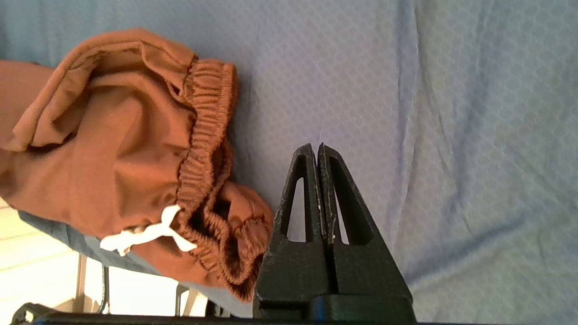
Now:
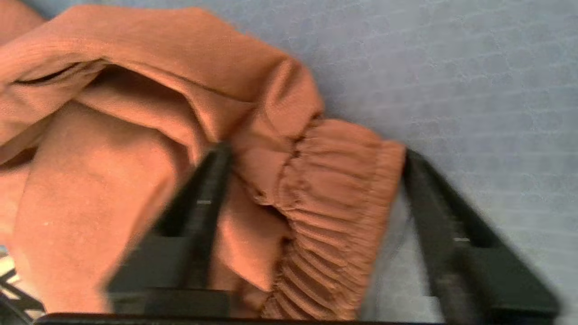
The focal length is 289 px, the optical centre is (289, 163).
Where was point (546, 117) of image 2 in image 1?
[274, 41]
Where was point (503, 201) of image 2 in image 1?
[274, 80]
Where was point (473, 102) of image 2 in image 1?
[252, 47]
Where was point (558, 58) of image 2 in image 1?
[269, 20]
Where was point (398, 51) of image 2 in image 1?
[224, 39]
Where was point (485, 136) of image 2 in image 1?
[259, 57]
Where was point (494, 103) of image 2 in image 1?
[258, 44]
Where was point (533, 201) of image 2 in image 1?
[282, 74]
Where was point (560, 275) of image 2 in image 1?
[302, 101]
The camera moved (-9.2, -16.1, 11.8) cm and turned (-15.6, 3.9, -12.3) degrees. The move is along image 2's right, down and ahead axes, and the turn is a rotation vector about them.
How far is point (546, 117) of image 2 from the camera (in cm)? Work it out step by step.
Same point in image 1: (274, 41)
Lens distortion: small
Corrected for the turn = (274, 41) rotated by (15.6, -3.9, 12.3) degrees = (290, -70)
Shift in x = 290 - 546 = -256 px
Pixels from centre = 290 - 289 = 1 px
Depth = (focal length · move right - pixels from centre · move ahead) / shift = (289 · (-9.2) - 1 · 11.8) / (-256) = (-2658.8 - 11.8) / (-256) = -2670.6 / (-256) = 10.4 cm
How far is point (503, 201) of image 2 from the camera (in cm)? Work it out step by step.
Same point in image 1: (274, 80)
Lens distortion: small
Corrected for the turn = (274, 80) rotated by (15.6, -3.9, 12.3) degrees = (281, -19)
Shift in x = 281 - 503 = -222 px
Pixels from centre = 281 - 289 = -8 px
Depth = (focal length · move right - pixels from centre · move ahead) / shift = (289 · (-9.2) - (-8) · 11.8) / (-222) = (-2658.8 - (-94.4)) / (-222) = -2564.4 / (-222) = 11.6 cm
